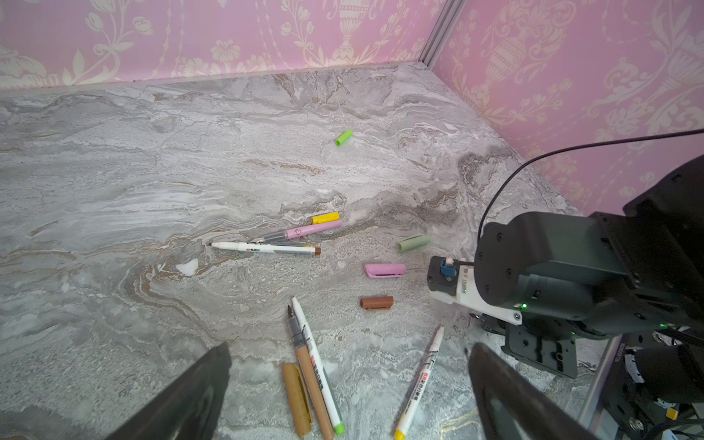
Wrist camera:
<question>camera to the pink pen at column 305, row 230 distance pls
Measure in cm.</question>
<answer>Approximately 33.2 centimeters.</answer>
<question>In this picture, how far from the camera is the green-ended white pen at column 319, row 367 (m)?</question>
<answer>Close to 0.255 meters.</answer>
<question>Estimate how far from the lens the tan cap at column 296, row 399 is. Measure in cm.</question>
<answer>Roughly 23.4 centimeters from the viewpoint.</answer>
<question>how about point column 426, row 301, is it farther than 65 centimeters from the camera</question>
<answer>no</answer>
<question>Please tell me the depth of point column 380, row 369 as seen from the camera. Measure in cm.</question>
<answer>It's roughly 27.9 centimeters from the lens.</answer>
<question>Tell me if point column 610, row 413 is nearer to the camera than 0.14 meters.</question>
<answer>no</answer>
